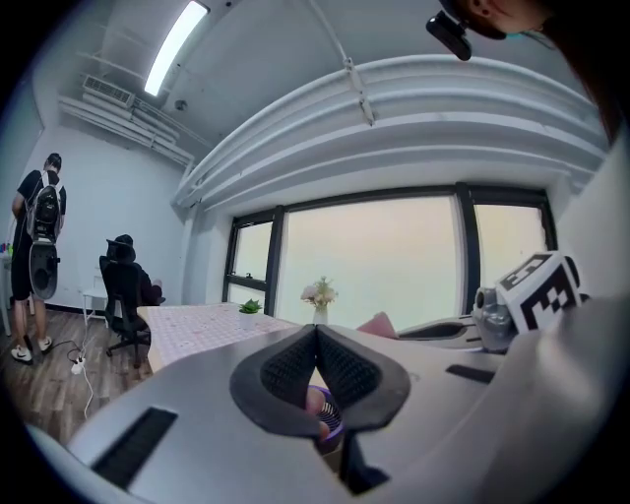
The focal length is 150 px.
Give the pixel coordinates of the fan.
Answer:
(332, 421)

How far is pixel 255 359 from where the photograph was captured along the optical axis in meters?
0.06

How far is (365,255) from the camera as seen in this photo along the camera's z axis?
3.764 ft

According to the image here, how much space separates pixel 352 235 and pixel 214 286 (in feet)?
6.32

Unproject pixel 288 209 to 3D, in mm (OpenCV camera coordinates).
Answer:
(-280, -478, 1589)

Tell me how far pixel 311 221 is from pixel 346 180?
549 mm

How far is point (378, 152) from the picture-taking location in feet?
2.87

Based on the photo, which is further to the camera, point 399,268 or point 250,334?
point 399,268

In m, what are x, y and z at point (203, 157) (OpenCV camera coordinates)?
(-2.028, -1.751, 2.071)

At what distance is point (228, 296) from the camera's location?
1.97 m

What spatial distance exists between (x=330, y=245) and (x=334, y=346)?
1251mm

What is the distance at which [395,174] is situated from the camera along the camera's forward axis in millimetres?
891

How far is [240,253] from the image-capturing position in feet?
6.61

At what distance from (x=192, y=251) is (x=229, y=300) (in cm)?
110.6

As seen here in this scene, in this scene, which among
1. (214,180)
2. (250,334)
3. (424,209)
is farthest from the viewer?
(214,180)

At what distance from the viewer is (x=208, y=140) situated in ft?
6.67

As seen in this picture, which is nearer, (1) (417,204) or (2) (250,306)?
(2) (250,306)

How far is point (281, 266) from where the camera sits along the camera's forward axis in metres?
1.57
